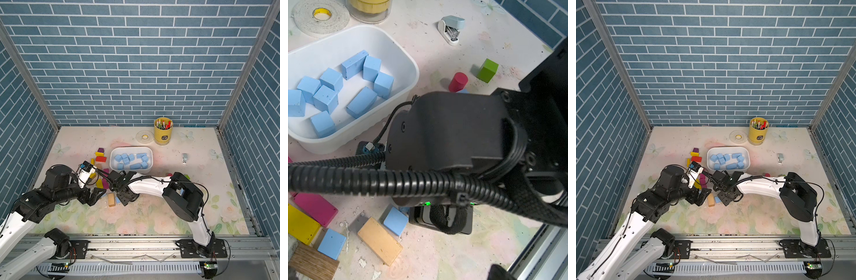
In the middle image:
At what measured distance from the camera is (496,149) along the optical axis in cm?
10.0

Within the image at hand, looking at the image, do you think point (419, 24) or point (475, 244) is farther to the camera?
point (419, 24)

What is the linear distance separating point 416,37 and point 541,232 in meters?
0.47

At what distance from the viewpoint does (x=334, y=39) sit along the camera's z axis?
1.075 ft

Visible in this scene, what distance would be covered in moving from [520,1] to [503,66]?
0.29 m

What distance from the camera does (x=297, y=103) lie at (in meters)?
0.29

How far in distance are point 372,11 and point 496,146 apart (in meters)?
0.47

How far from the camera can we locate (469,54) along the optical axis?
0.54 meters

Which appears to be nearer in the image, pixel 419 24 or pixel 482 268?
pixel 482 268

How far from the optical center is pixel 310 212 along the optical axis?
0.24 m

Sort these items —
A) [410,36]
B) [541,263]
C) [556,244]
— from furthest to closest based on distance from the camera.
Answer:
[410,36] > [556,244] > [541,263]

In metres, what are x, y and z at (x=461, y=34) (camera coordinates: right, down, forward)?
(0.081, -0.257, 0.564)

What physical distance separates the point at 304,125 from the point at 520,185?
0.33 meters

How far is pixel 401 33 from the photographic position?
491mm

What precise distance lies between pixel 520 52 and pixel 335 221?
613 mm

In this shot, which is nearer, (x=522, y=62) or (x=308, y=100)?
(x=308, y=100)

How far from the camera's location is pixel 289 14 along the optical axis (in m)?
0.41

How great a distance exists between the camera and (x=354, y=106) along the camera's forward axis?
0.34 m

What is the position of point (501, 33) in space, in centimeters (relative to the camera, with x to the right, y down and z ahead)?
(19.6, -27.5, 62.4)

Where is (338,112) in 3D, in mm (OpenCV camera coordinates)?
(-165, -47, 337)

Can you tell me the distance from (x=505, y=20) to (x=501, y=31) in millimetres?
63

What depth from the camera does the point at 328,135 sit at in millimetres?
308

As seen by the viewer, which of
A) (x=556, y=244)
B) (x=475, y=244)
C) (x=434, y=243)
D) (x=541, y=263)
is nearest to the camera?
(x=434, y=243)
